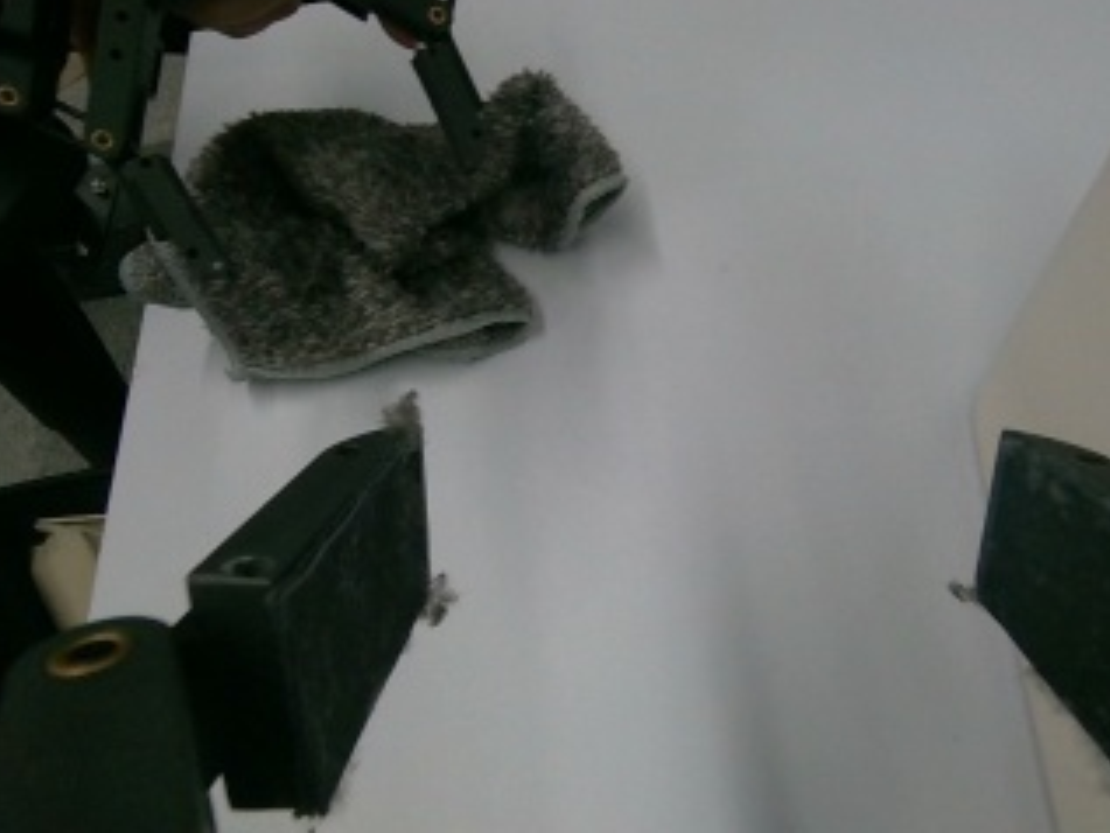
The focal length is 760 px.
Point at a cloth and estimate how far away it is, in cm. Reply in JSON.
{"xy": [362, 257], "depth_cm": 29.2}
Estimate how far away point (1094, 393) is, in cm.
18.9
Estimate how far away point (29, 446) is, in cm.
109.1
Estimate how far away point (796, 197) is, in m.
0.34
